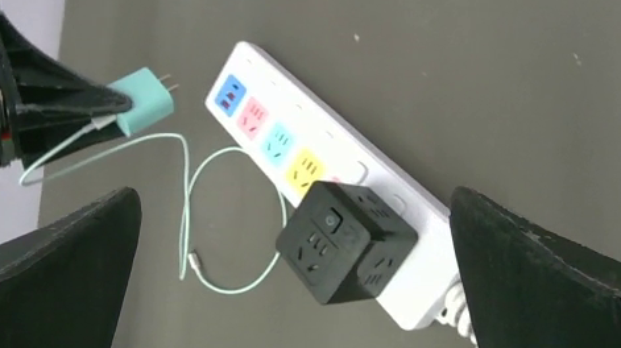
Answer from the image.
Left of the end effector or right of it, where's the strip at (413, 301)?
Right, as far as I can tell.
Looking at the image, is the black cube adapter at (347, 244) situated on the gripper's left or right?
It's right for the black cube adapter at (347, 244).
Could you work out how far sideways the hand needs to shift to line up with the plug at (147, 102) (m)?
0.122 m left to line up with the plug at (147, 102).
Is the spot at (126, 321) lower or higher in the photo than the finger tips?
The spot at (126, 321) is lower in the photo.
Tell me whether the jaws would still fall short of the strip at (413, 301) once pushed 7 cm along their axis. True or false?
false
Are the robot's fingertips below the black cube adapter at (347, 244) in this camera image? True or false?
False.
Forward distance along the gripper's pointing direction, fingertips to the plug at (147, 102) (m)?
That'd be 0.198 m.
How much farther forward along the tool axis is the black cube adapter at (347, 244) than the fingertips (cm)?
Roughly 6.9 cm ahead of the tips.
